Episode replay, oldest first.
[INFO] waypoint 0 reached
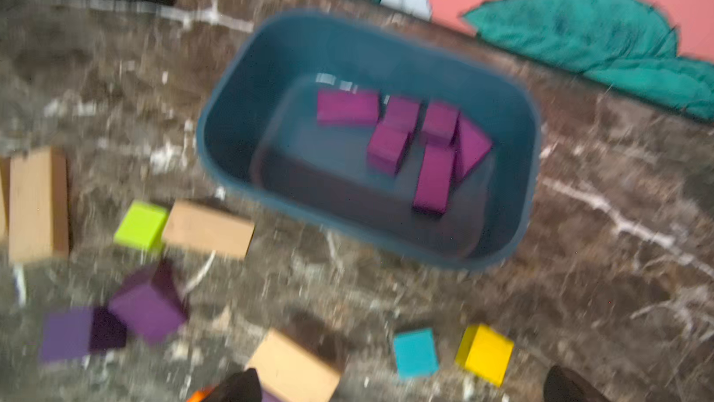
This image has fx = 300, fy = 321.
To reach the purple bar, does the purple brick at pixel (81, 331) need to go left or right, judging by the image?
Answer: right
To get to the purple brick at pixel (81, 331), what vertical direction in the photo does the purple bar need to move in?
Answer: down
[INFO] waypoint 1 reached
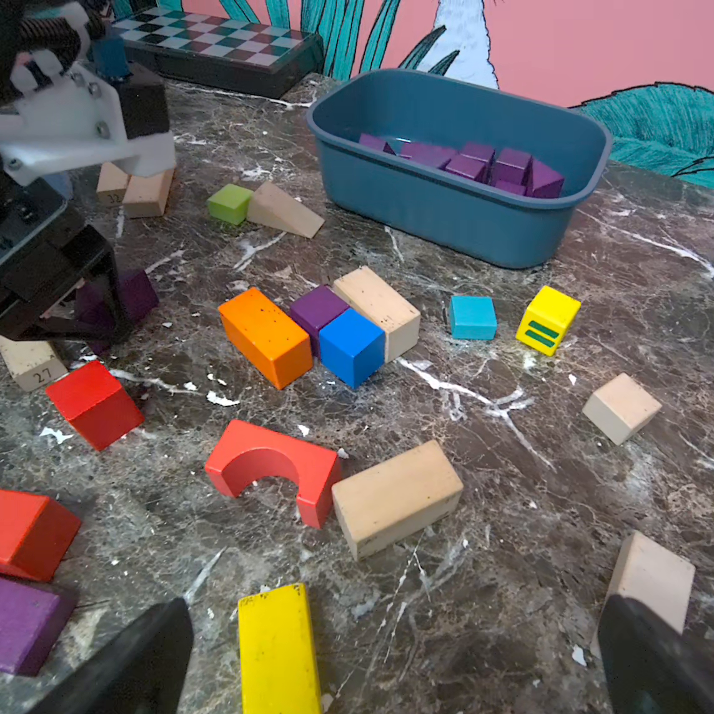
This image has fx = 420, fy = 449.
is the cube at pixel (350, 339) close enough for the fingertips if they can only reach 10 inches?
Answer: Yes
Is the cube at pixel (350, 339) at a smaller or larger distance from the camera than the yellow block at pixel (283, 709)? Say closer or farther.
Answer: farther
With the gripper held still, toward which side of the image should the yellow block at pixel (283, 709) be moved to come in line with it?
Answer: right
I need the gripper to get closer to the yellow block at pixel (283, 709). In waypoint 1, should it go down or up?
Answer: down
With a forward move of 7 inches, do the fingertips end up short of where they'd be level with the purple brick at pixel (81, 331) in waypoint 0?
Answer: No
